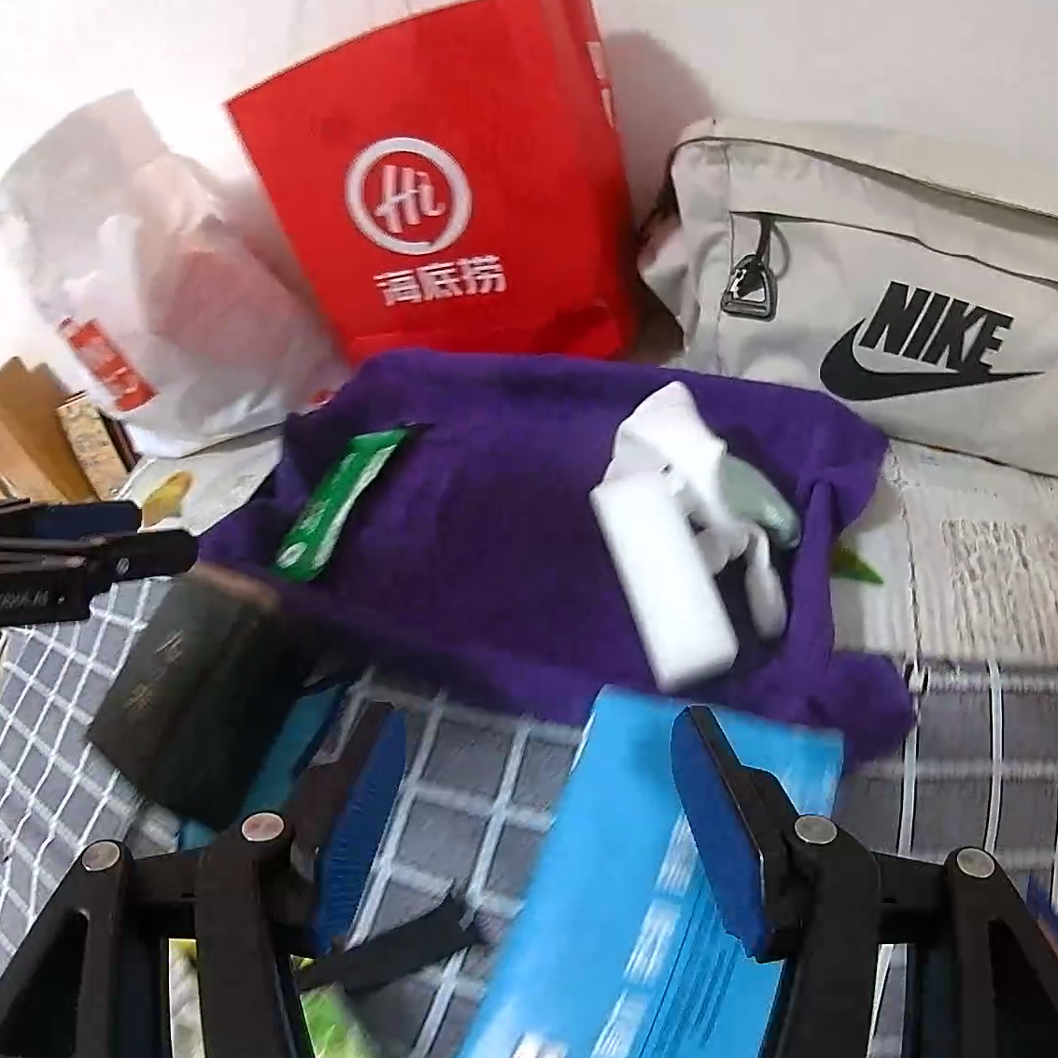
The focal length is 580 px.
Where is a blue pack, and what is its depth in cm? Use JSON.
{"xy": [621, 1019], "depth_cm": 12.4}
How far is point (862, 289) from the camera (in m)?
0.25
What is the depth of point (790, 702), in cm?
19.4
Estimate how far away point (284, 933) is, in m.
0.06
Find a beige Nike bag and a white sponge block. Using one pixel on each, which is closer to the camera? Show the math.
Beige Nike bag: pixel (953, 289), depth ≈ 22.7 cm
White sponge block: pixel (684, 627), depth ≈ 19.7 cm
Depths: 19.7 < 22.7
Closer to the camera: white sponge block
